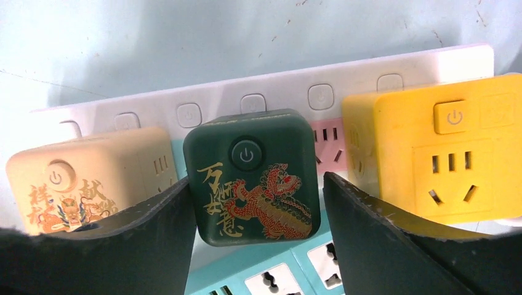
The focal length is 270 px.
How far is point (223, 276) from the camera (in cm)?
18.9
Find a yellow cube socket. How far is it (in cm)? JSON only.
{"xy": [434, 136], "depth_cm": 10.4}
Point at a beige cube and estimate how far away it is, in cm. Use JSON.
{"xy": [80, 178], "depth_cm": 11.6}
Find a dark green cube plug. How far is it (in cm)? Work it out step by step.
Position in the image: (248, 150)
Edge pixels: (189, 184), (316, 172)
Apparent size = sqrt((316 - 189)^2 + (184 - 172)^2) = 128 px
Physical size ≈ 5.4 cm
Depth = focal length * physical size / apparent size = 270 * 5.4 / 128 = 11.4 cm
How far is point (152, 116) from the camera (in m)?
0.17
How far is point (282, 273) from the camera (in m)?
0.18
